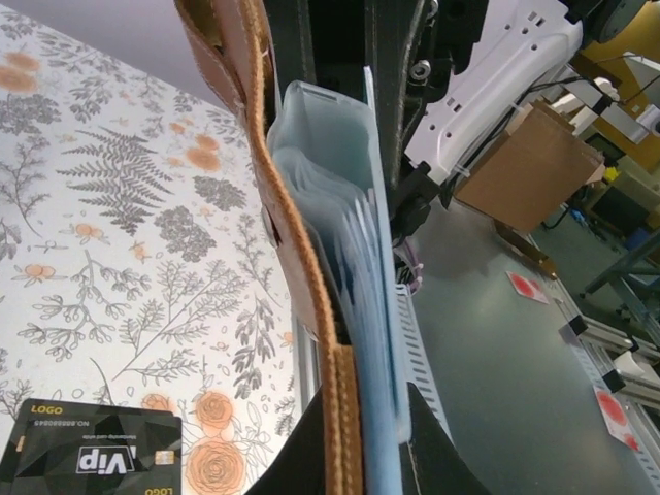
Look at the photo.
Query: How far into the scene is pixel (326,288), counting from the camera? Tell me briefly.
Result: Maybe 0.074 metres.
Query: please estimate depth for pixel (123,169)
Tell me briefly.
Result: 0.456 metres or so.
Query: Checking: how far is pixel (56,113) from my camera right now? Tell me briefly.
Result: Roughly 0.462 metres.
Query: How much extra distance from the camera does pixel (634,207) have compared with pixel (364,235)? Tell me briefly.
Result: Approximately 4.861 metres.
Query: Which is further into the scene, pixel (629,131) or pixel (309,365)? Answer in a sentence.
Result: It's pixel (629,131).
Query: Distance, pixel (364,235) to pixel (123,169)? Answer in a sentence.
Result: I'd say 0.442 metres.
